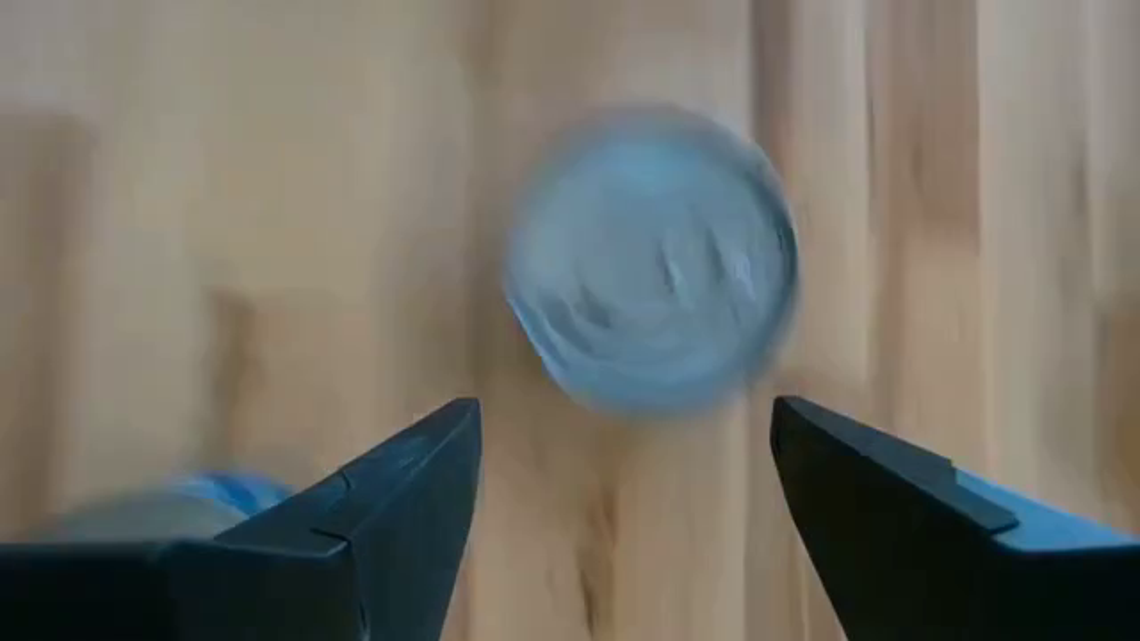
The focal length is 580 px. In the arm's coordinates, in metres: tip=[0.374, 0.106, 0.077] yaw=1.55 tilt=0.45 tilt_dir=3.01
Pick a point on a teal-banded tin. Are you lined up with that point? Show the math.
Teal-banded tin: pixel (654, 276)
Where the gripper would land: (607, 404)
Gap right in the picture ≈ 0.014 m
Gap up in the picture ≈ 0.037 m
Picture right, in the arm's axes = (cos(yaw), sin(yaw)) = (cos(1.55), sin(1.55)) = (0.021, 1.000)
Picture up, in the arm's axes = (-sin(yaw), cos(yaw)) = (-1.000, 0.021)
Move = gap right * picture right + gap up * picture up = 0.014 * (0.021, 1.000) + 0.037 * (-1.000, 0.021) = (-0.037, 0.015) m
New position = tip + move = (0.374, 0.106) + (-0.037, 0.015) = (0.337, 0.121) m
Length of the move = sqrt((-0.037)^2 + 0.015^2) = 0.040 m
Lined up (within 0.02 m)? 0.040 >= 0.02, so no
